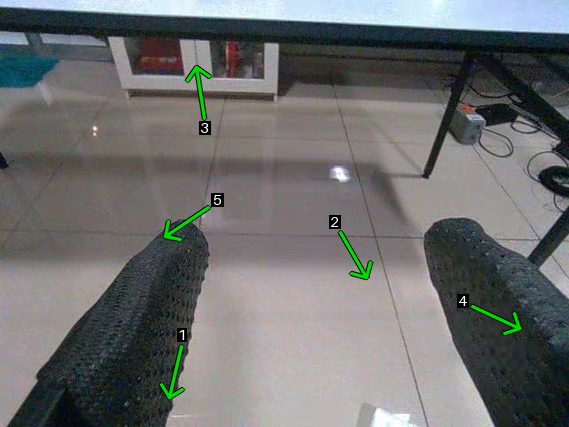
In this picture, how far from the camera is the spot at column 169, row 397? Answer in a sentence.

Its depth is about 7.5 centimetres.

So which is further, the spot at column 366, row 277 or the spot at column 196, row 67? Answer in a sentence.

The spot at column 196, row 67 is the more distant one.

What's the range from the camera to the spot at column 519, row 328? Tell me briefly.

About 6.4 centimetres.

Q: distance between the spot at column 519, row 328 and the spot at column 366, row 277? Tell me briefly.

Around 99.0 centimetres, point to point.

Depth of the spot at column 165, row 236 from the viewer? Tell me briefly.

8.7 centimetres, roughly.

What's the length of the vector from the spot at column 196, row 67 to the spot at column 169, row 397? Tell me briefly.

Estimated: 161.8 centimetres.

